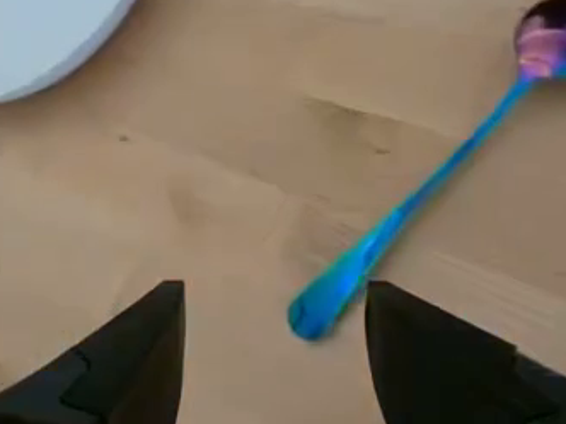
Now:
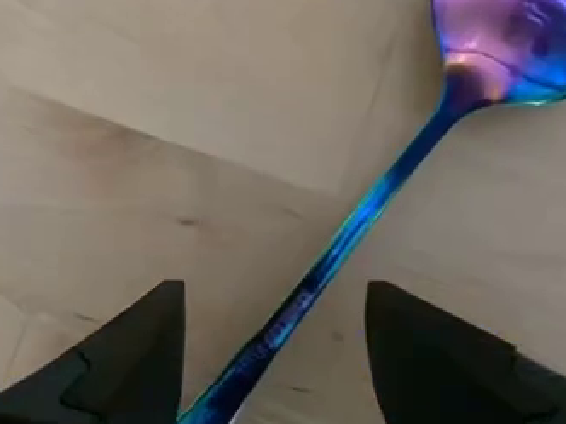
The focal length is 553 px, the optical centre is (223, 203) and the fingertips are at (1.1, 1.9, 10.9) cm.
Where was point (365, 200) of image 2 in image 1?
[473, 135]
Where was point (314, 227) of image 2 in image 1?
[445, 151]
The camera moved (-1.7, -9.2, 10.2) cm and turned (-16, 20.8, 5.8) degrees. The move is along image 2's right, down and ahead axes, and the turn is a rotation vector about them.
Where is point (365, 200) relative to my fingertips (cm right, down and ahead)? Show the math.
Same point in image 1: (473, 135)
Lens distortion: small
Corrected for the turn = (473, 135) rotated by (16, -20.8, -5.8) degrees = (251, -35)
Disparity in y = -35 - 200 = -235 px
Pixels from centre = -35 - 203 = -238 px
Depth = (focal length * move down - pixels from centre * move ahead) / disparity = (553 * (-9.2) - (-238) * 10.2) / (-235) = (-5087.6 - (-2427.6)) / (-235) = -2660 / (-235) = 11.3 cm
Right of the camera = (x - centre x) * depth / focal length = (365 - 223) * 11.3 / 553 = 2.9 cm
Down from the camera = (y - centre y) * depth / focal length = (200 - 203) * 11.3 / 553 = -0.1 cm
Offset = (right, down, depth) - fingertips = (2.9, -0.1, 11.3) - (1.1, 1.9, 10.9) = (1.8, -2.0, 0.4) cm
Between the fingers? maybe
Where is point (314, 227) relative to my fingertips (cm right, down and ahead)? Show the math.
Same point in image 1: (445, 151)
Lens distortion: small
Corrected for the turn = (445, 151) rotated by (16, -20.8, -5.8) degrees = (226, -17)
Disparity in y = -17 - 227 = -244 px
Pixels from centre = -17 - 203 = -220 px
Depth = (focal length * move down - pixels from centre * move ahead) / disparity = (553 * (-9.2) - (-220) * 10.2) / (-244) = (-5087.6 - (-2244)) / (-244) = -2843.6 / (-244) = 11.7 cm
Right of the camera = (x - centre x) * depth / focal length = (314 - 223) * 11.7 / 553 = 1.9 cm
Down from the camera = (y - centre y) * depth / focal length = (227 - 203) * 11.7 / 553 = 0.5 cm
Offset = (right, down, depth) - fingertips = (1.9, 0.5, 11.7) - (1.1, 1.9, 10.9) = (0.8, -1.4, 0.8) cm
Between the fingers? maybe
